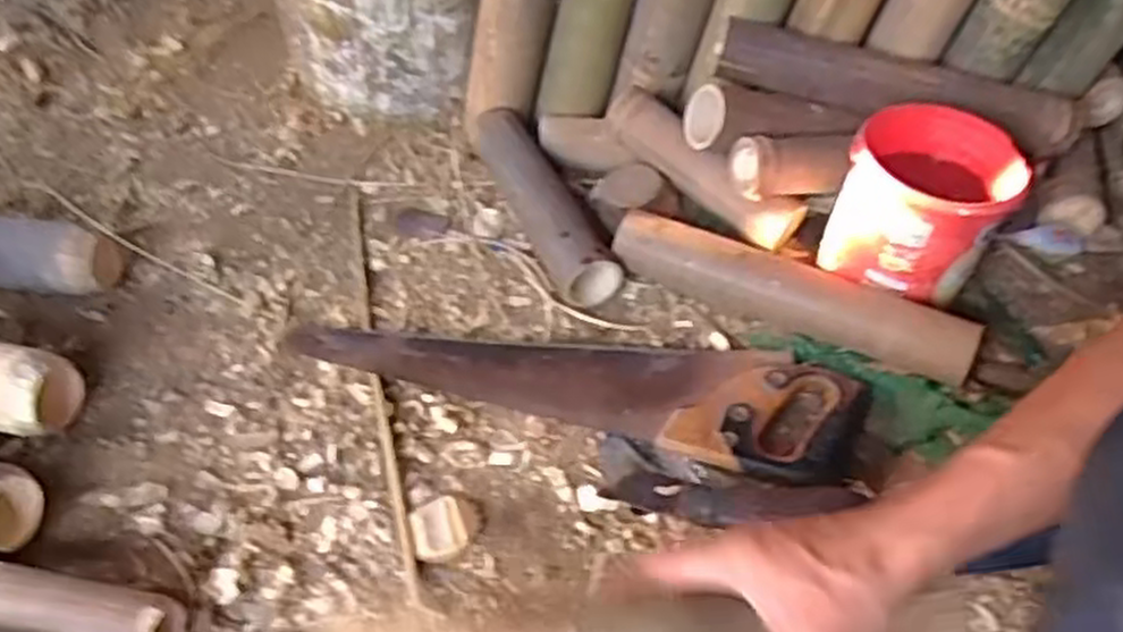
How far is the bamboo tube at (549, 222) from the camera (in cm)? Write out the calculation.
Edge pixels: (489, 110), (602, 306)
Actual size ≈ 23.0 cm
Size in pixels = √((602 − 489)² + (306 − 110)²) = 226 px
Focal length ≈ 890 px
Depth = focal length × actual size ÷ size in pixels = 890 × 23.0 ÷ 226 = 90.6 cm
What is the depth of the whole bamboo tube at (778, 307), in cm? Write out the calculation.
Edge pixels: (612, 237), (975, 358)
Actual size ≈ 35.1 cm
Size in pixels = √((975 − 612)² + (358 − 237)²) = 383 px
Depth = focal length × actual size ÷ size in pixels = 890 × 35.1 ÷ 383 = 81.6 cm
